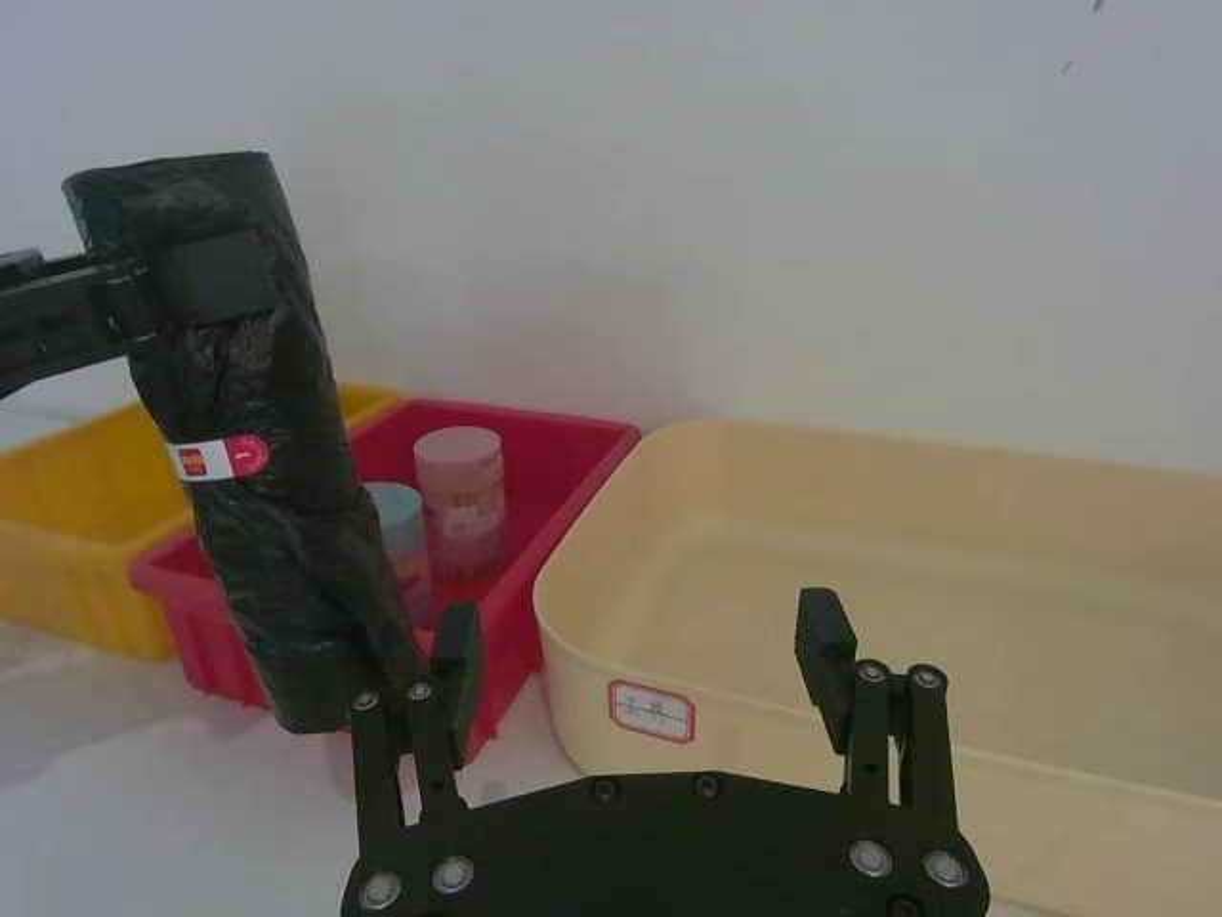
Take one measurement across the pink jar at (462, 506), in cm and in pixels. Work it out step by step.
Physical size ~ 8.6 cm
Opposite edges: (455, 429), (470, 577)
Size in the image = sqrt((470 - 455)**2 + (577 - 429)**2) = 149 px
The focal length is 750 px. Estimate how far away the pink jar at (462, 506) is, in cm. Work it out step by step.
Depth = focal length * physical size / size in the image = 750 * 8.6 / 149 = 43.3 cm
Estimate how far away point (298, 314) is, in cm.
18.4
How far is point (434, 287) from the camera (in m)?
0.51
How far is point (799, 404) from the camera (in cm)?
46.6
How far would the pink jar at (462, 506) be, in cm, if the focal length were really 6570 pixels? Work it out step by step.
Depth = focal length * physical size / size in the image = 6570 * 8.6 / 149 = 379.2 cm
